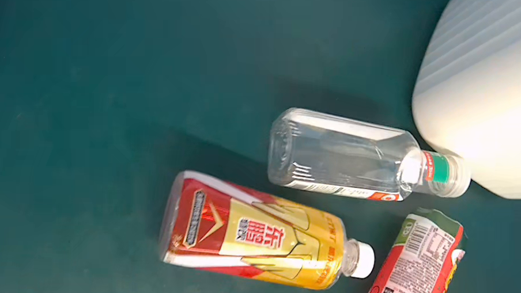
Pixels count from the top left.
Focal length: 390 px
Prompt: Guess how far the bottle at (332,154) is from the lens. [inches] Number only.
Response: 13.3

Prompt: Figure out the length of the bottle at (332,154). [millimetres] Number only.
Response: 203

